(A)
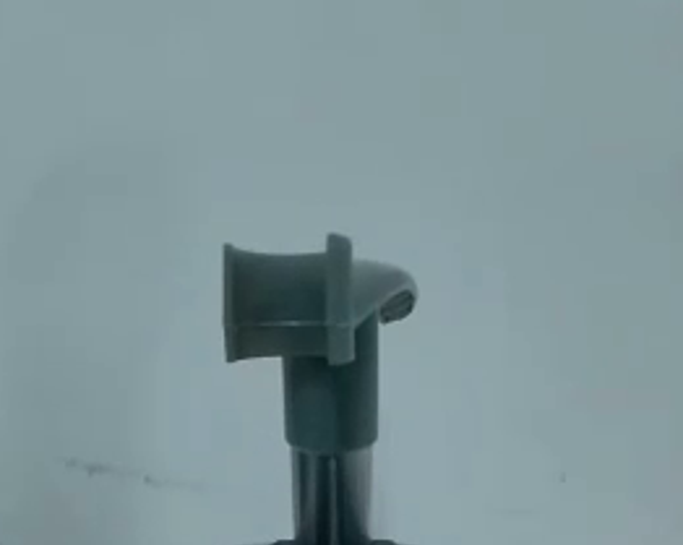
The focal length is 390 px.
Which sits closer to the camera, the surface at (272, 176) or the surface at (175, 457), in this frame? the surface at (175, 457)
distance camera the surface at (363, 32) about 35.9 cm
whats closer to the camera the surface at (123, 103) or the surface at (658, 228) the surface at (658, 228)
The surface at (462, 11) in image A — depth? about 36.5 cm
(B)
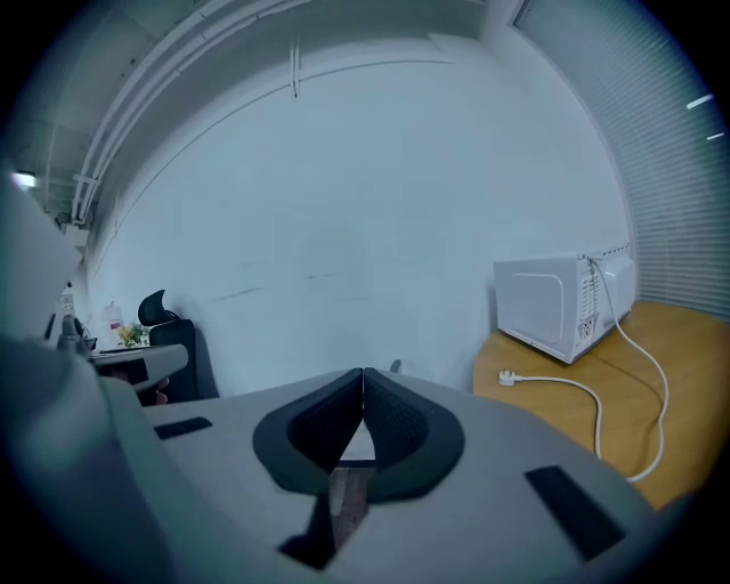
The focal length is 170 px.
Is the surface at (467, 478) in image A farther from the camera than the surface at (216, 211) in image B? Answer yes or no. no
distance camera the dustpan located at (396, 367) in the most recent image about 63.3 cm
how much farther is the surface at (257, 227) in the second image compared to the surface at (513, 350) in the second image about 21.3 cm
